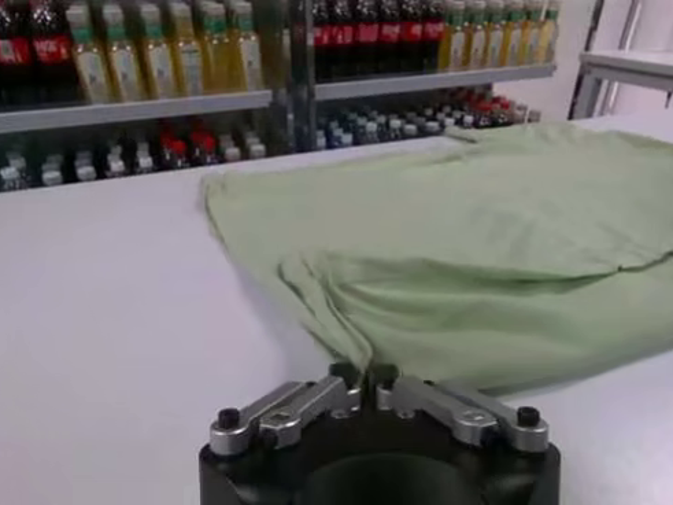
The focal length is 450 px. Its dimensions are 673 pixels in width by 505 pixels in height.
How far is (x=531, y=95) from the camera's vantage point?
6.258 ft

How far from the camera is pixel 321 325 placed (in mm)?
269

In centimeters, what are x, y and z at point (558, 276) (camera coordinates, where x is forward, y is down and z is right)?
(31.3, 1.7, 15.4)

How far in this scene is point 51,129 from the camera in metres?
1.195

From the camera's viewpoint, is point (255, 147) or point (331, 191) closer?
point (331, 191)

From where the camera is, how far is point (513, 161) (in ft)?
1.739

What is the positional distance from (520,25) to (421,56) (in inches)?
13.61

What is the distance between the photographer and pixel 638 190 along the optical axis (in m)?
0.459

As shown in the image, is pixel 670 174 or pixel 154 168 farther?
pixel 154 168

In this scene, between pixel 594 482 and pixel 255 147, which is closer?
pixel 594 482

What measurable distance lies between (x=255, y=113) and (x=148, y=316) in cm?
120.6

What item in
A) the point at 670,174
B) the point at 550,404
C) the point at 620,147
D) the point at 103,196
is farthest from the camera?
the point at 620,147

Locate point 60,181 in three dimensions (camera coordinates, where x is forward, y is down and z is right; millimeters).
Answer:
(1075, -168, -659)

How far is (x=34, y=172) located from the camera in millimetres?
1128

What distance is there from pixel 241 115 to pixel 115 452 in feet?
4.291

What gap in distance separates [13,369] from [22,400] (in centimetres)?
2.6

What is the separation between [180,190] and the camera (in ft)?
1.468

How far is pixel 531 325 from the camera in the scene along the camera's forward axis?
271 mm

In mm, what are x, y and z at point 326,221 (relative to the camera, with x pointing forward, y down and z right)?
(393, -27, -8)

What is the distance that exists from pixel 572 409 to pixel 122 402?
0.227 m

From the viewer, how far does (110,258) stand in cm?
33.9

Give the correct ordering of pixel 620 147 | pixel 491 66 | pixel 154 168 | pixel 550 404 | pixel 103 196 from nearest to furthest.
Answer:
pixel 550 404
pixel 103 196
pixel 620 147
pixel 154 168
pixel 491 66

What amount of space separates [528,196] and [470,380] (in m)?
0.250
